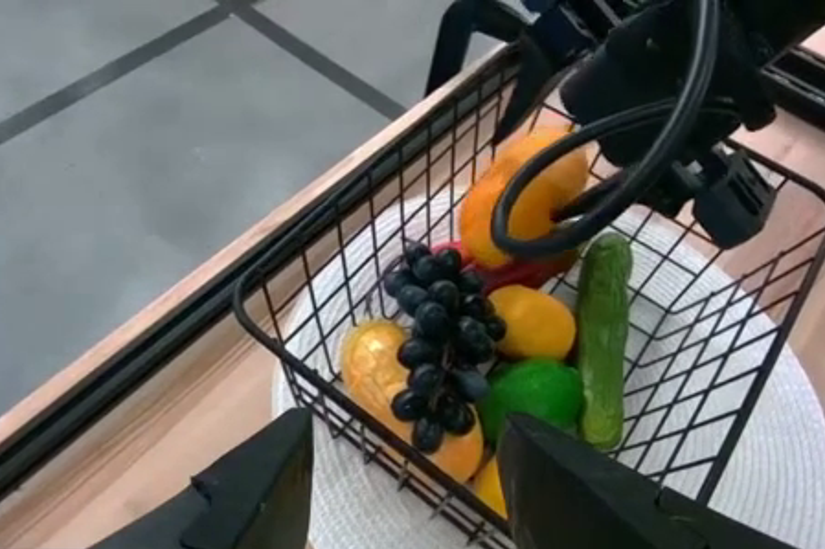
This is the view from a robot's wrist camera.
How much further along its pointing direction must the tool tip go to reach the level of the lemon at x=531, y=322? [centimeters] 26 cm
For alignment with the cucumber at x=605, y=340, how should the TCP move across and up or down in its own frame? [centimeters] 14 cm to the right, then 8 cm down
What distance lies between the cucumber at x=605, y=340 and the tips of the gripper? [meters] 0.31 m
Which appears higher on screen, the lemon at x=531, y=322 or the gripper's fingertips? the lemon at x=531, y=322
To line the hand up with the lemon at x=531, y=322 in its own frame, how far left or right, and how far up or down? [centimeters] 9 cm to the right, then 6 cm down
